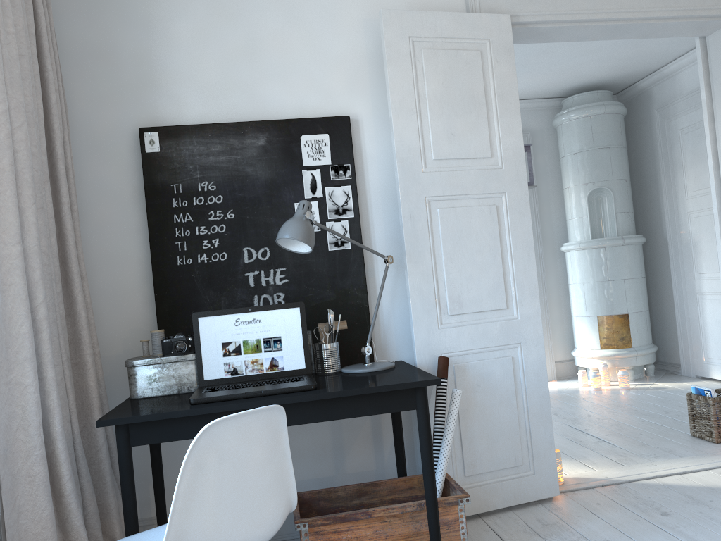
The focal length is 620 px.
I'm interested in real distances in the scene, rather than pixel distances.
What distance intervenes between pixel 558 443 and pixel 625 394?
5.19ft

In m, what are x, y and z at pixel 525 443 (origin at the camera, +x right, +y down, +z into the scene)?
(0.78, 0.76, 2.95)

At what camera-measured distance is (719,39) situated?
134 inches

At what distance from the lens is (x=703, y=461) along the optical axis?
330 cm

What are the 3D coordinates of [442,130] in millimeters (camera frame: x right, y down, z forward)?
(379, -698, 2883)

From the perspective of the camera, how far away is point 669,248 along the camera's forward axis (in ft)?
19.1

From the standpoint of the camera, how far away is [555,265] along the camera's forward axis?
6.32 m

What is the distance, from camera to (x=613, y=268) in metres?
5.74

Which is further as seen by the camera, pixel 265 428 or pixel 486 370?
pixel 486 370

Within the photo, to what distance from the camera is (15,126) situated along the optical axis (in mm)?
2067

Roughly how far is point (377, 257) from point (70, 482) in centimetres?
158

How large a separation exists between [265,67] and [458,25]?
922 mm

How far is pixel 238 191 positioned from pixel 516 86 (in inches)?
56.0

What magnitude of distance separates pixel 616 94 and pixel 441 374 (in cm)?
483

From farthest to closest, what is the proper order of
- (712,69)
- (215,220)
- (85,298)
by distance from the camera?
(712,69) → (215,220) → (85,298)

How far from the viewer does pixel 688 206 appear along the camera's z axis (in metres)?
5.52

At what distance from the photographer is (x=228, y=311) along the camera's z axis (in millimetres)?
2477

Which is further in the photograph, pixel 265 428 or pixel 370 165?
pixel 370 165

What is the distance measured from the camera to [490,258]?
9.61 feet

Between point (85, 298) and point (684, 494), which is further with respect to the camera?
point (684, 494)

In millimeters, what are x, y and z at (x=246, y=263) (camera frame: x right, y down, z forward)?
(-516, -85, 2817)

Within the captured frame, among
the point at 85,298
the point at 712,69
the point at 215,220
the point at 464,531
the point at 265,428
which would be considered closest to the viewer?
the point at 265,428

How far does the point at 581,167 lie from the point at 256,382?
4514 millimetres
